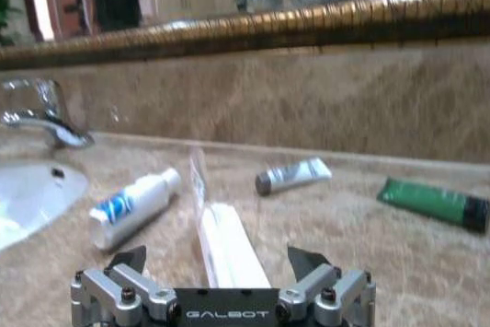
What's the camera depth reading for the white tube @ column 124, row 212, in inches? around 13.7 inches
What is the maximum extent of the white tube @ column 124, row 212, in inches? around 5.4 inches
